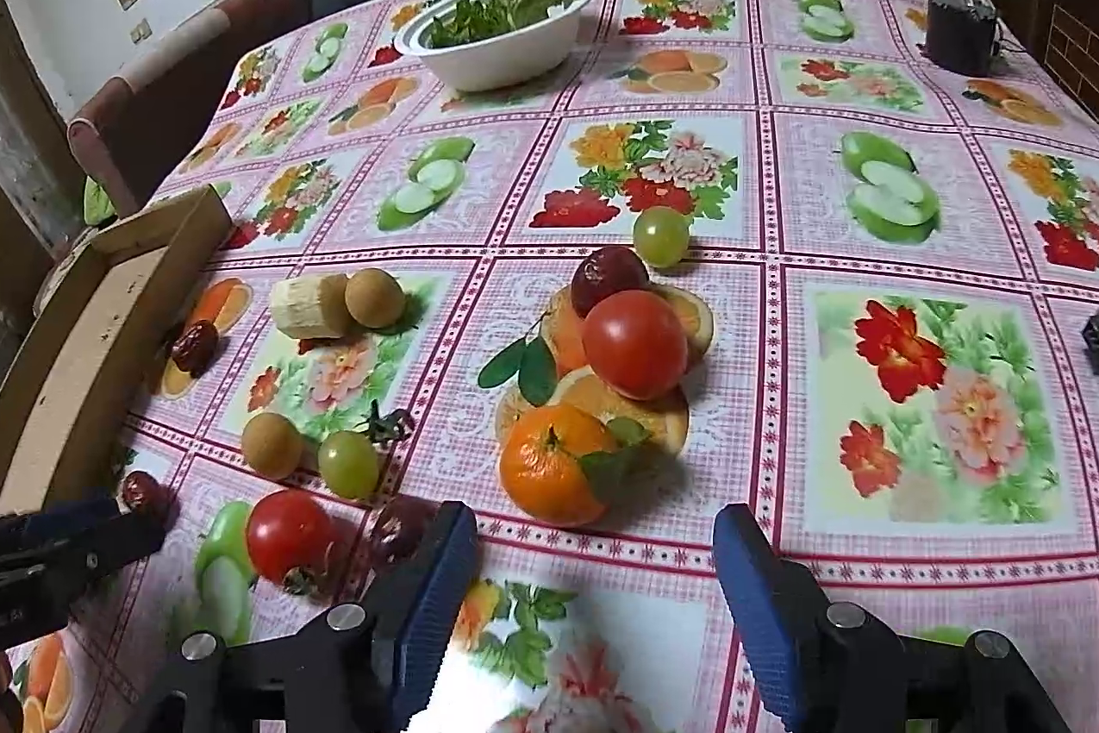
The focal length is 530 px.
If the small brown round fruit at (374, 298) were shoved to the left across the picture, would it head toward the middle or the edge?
The edge
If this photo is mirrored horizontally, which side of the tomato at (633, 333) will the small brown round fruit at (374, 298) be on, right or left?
Right
